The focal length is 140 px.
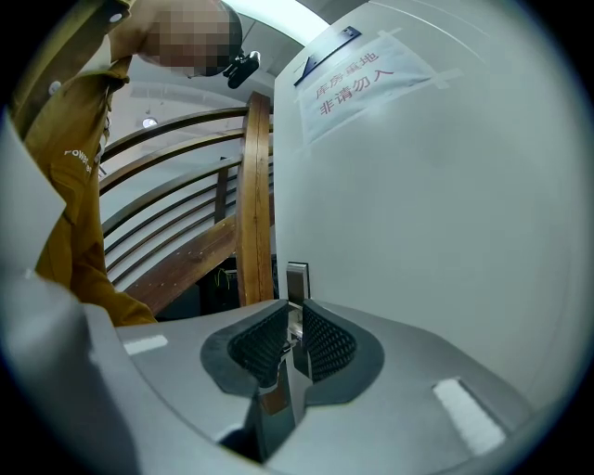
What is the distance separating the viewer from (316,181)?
0.297m

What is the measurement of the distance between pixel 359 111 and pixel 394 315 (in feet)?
1.199

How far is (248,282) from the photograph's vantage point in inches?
25.21

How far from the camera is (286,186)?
38.4 cm

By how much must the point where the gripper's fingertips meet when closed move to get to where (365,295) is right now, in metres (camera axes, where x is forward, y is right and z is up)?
(0.104, 0.120, -0.049)

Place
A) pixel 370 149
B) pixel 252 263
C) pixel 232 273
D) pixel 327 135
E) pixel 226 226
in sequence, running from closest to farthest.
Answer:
pixel 370 149 < pixel 327 135 < pixel 252 263 < pixel 226 226 < pixel 232 273

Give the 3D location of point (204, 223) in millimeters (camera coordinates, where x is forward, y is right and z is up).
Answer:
(1762, -1310, 165)

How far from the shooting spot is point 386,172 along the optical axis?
185 millimetres

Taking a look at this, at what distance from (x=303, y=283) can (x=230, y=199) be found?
2.064 meters

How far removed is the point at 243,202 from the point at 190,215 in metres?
1.541

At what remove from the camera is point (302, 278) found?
315 mm

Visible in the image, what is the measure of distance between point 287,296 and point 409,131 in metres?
0.438

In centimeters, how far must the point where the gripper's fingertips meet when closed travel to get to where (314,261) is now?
20.0

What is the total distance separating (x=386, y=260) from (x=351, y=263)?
62mm

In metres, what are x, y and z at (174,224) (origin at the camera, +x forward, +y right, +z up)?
(1.495, -1.630, 0.142)

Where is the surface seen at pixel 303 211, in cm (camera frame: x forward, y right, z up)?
(33.2, 1.3, 5.7)

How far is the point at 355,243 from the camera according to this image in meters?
0.230

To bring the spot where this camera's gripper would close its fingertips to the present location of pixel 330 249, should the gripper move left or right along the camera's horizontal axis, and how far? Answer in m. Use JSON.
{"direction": "right", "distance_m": 0.072}

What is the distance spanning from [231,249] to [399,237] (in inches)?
30.83

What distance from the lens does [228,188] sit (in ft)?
6.453

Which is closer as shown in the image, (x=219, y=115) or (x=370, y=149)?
(x=370, y=149)

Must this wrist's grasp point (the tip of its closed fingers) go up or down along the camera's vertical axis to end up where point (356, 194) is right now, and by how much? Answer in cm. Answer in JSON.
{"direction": "up", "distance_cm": 12.3}

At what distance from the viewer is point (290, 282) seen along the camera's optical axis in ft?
1.128

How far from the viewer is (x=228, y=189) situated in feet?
6.466

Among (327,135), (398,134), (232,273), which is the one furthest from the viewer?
(232,273)

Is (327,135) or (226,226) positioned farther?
(226,226)

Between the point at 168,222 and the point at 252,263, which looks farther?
the point at 168,222
